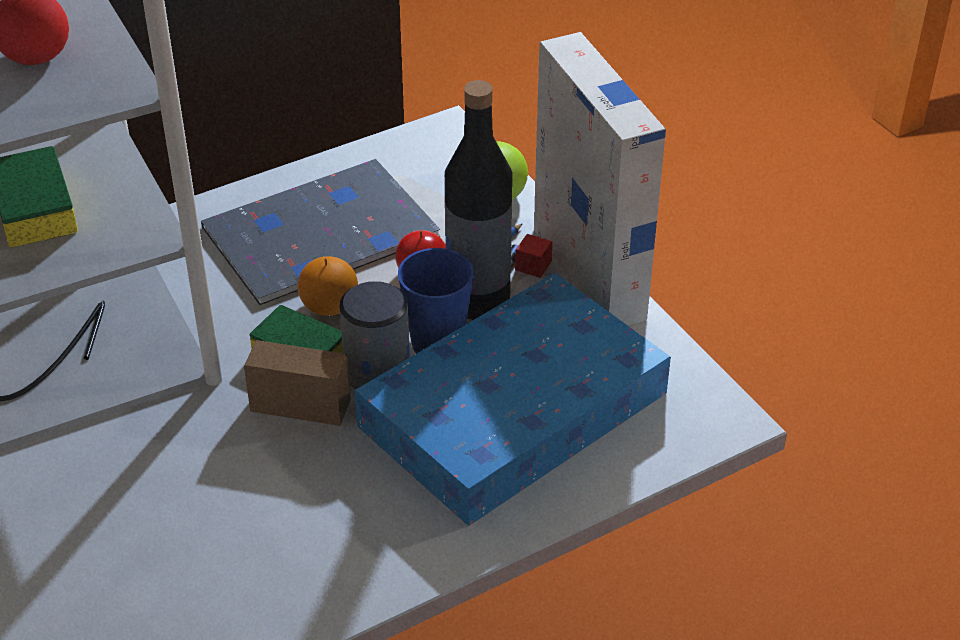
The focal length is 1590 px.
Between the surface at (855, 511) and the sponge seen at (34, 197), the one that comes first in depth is the sponge seen at (34, 197).
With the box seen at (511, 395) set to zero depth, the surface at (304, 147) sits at 0.64 meters.
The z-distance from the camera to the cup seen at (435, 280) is 1.81 meters.
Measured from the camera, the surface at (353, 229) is 1.97 meters away.
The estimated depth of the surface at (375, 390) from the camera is 1.70 meters.
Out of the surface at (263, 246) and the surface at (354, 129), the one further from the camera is the surface at (354, 129).
